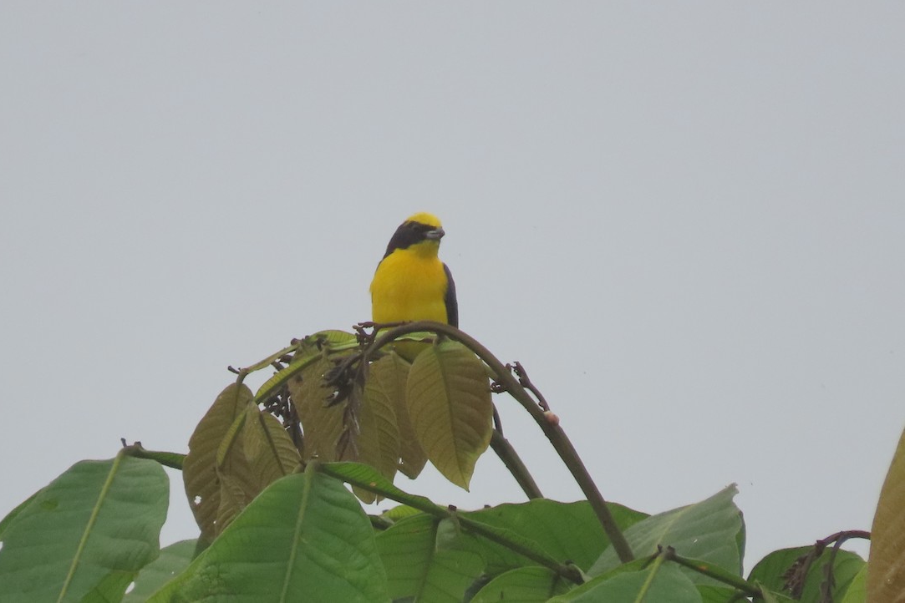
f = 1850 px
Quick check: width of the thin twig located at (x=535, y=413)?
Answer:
0.2 in
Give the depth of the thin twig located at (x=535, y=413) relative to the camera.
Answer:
41.8 in
